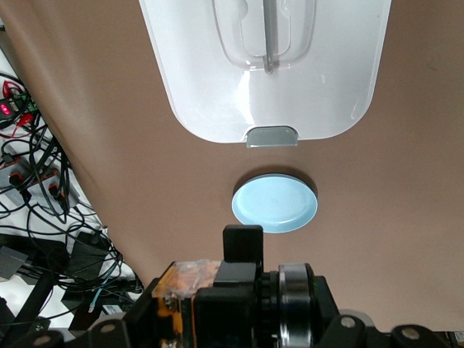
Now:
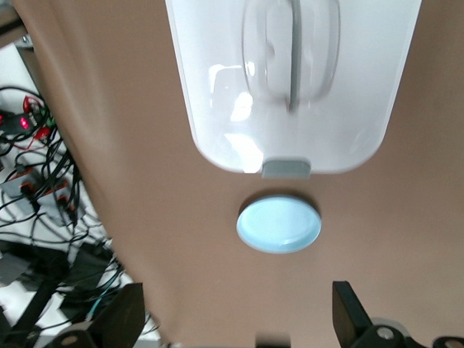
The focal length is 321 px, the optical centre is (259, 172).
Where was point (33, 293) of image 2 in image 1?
[32, 285]
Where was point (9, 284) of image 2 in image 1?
[9, 277]
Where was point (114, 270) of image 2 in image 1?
[113, 259]
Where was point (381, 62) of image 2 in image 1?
[362, 12]
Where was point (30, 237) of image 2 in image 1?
[27, 229]
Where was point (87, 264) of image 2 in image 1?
[85, 254]
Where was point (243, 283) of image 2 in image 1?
hidden
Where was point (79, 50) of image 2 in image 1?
[53, 27]
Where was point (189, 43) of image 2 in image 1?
[156, 2]
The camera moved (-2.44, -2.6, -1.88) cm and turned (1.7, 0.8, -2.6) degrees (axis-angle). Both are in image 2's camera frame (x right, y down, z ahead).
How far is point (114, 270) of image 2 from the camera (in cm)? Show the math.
In image 1: (113, 259)
Lens distortion: small
With the camera's turn undone = (113, 259) rotated by (-1.7, -0.8, 2.6) degrees = (102, 263)
Parallax in x = 102 - 114 = -12 px
Pixels from centre = 102 - 259 = -157 px
Depth = (focal length * move right - pixels from centre * move ahead) / parallax = (321 * (-2.44) - (-157) * (-1.88)) / (-12) = (-783.24 - 295.16) / (-12) = -1078.4 / (-12) = 89.9 cm
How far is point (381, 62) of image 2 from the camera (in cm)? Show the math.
In image 1: (362, 12)
Lens distortion: small
With the camera's turn undone = (362, 12) rotated by (-1.7, -0.8, 2.6) degrees = (362, 29)
Parallax in y = 29 - 62 = -33 px
Pixels from centre = 29 - 172 = -143 px
Depth = (focal length * move down - pixels from centre * move ahead) / parallax = (321 * (-2.6) - (-143) * (-1.88)) / (-33) = (-834.6 - 268.84) / (-33) = -1103.44 / (-33) = 33.4 cm
